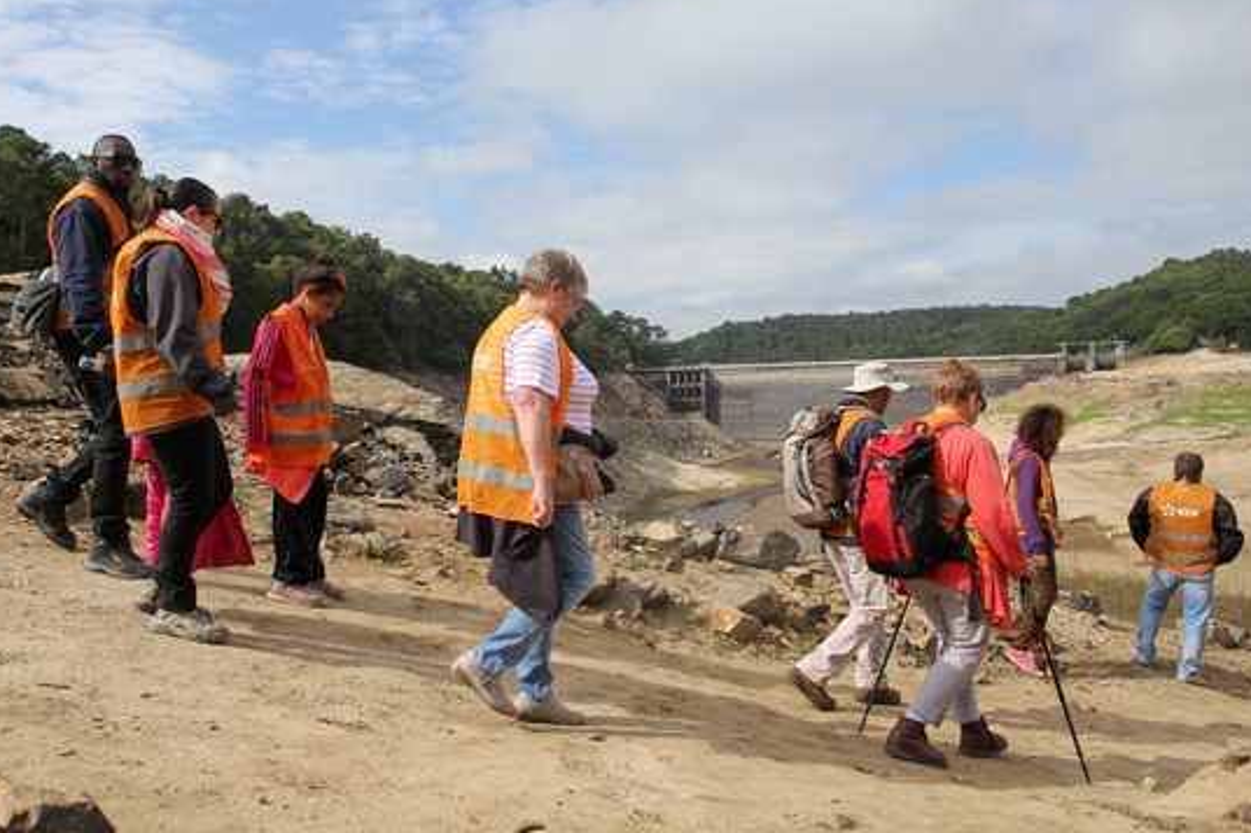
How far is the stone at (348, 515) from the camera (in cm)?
646.5
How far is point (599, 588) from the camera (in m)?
5.926
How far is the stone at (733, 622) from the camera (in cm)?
573.0
